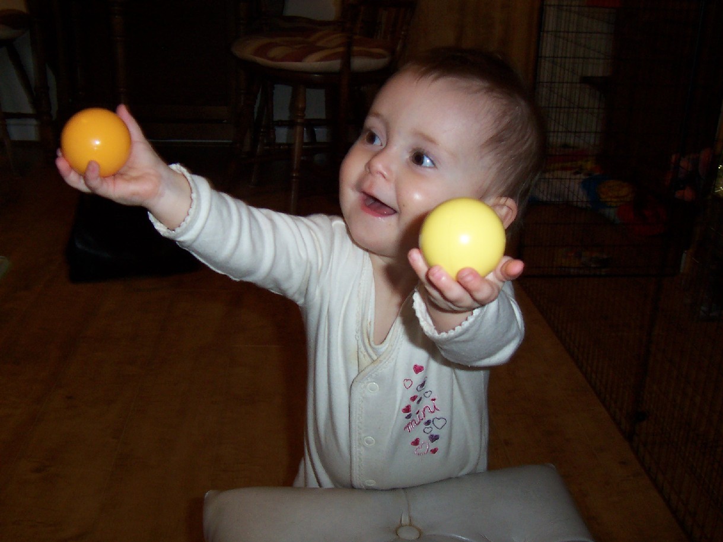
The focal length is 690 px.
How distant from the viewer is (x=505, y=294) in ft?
2.65

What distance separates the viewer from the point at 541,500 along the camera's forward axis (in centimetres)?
81

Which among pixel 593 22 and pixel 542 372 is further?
pixel 593 22

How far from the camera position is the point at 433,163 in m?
0.80

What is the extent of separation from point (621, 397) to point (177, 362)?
1081 millimetres

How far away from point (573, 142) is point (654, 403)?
6.32ft

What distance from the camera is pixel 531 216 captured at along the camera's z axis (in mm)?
2789

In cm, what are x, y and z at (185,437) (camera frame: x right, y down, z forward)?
(-37, 35, 147)

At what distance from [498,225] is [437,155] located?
0.64 ft

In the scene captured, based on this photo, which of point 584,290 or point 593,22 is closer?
point 584,290

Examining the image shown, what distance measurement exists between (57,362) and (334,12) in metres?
2.12

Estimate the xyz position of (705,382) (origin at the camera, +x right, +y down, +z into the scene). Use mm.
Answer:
(758, 246, 1521)

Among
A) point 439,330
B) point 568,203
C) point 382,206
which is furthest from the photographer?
point 568,203

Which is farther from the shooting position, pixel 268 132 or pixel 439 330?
pixel 268 132

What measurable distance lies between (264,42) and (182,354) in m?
1.13

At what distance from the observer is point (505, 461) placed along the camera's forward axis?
4.71 feet

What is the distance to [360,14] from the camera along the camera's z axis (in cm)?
273

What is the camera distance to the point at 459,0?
294cm

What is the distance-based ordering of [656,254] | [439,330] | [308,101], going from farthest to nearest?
[308,101] > [656,254] > [439,330]

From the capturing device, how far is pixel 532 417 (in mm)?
1576

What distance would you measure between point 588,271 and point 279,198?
4.13 feet

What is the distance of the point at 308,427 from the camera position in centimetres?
101

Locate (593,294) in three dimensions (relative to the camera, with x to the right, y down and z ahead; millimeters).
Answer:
(731, 74, 2176)
